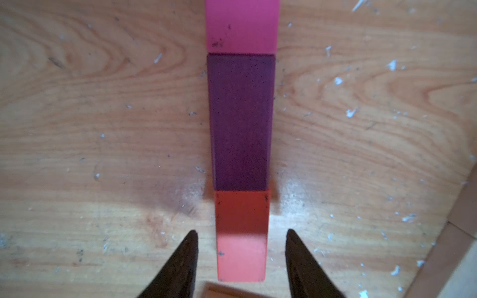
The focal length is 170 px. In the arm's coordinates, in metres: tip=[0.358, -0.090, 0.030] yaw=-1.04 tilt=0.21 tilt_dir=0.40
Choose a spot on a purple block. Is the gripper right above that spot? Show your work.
Purple block: at (231, 135)
Where the gripper would land: (241, 238)
Error right in the picture ≈ -0.005 m
Error up in the picture ≈ 0.057 m
Picture right, in the arm's axes = (cos(yaw), sin(yaw)) = (cos(-1.04), sin(-1.04)) = (0.506, -0.862)
Picture up, in the arm's axes = (-sin(yaw), cos(yaw)) = (0.862, 0.506)
Move = error right × picture right + error up × picture up = -0.005 × (0.506, -0.862) + 0.057 × (0.862, 0.506) = (0.047, 0.033) m
Target = tip + move = (0.358, -0.090) + (0.047, 0.033) = (0.405, -0.057) m
Distance to move = √(0.047² + 0.033²) = 0.057 m
Lined up (within 0.02 m)? 0.057 ≥ 0.02, so no
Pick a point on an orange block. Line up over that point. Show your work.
Orange block: at (242, 208)
Where the gripper would land: (241, 238)
Error right in the picture ≈ 0.001 m
Error up in the picture ≈ 0.021 m
Picture right, in the arm's axes = (cos(yaw), sin(yaw)) = (cos(-1.04), sin(-1.04)) = (0.506, -0.862)
Picture up, in the arm's axes = (-sin(yaw), cos(yaw)) = (0.862, 0.506)
Move = error right × picture right + error up × picture up = 0.001 × (0.506, -0.862) + 0.021 × (0.862, 0.506) = (0.019, 0.010) m
Target = tip + move = (0.358, -0.090) + (0.019, 0.010) = (0.377, -0.080) m
Distance to move = √(0.019² + 0.010²) = 0.021 m
Lined up already (within 0.02 m)? 0.021 ≥ 0.02, so no
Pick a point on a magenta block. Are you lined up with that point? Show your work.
Magenta block: at (242, 22)
Where the gripper would land: (241, 238)
Error right in the picture ≈ 0.001 m
Error up in the picture ≈ 0.100 m
Picture right, in the arm's axes = (cos(yaw), sin(yaw)) = (cos(-1.04), sin(-1.04)) = (0.506, -0.862)
Picture up, in the arm's axes = (-sin(yaw), cos(yaw)) = (0.862, 0.506)
Move = error right × picture right + error up × picture up = 0.001 × (0.506, -0.862) + 0.100 × (0.862, 0.506) = (0.087, 0.050) m
Target = tip + move = (0.358, -0.090) + (0.087, 0.050) = (0.445, -0.040) m
Distance to move = √(0.087² + 0.050²) = 0.100 m
Lined up (within 0.02 m)? 0.100 ≥ 0.02, so no
